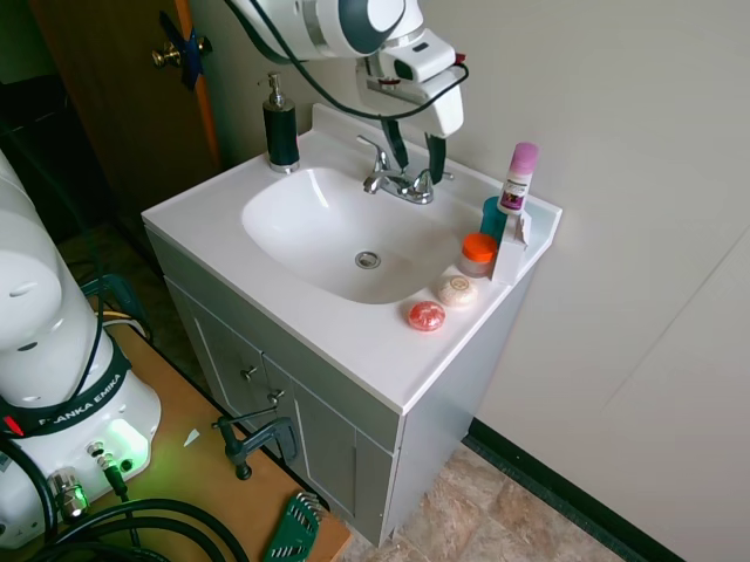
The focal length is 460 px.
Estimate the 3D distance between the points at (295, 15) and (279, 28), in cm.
3.0
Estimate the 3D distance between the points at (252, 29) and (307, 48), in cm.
6.9
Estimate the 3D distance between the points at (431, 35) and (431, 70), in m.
0.06
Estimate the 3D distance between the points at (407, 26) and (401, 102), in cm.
10.0
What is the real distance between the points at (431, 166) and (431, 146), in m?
0.04
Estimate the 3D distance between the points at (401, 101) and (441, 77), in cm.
8.2
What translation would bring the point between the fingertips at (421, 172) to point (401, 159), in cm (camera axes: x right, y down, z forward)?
-3.1, -2.5, 1.7
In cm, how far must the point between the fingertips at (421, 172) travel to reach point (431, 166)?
5.9
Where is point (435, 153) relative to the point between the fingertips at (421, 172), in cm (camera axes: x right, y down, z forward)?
1.2, -0.8, -7.8
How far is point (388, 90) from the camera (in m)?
0.65
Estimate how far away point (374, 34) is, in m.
0.48
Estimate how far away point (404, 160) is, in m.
0.76
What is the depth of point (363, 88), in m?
0.69
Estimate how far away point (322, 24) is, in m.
0.48
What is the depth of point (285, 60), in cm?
56.0
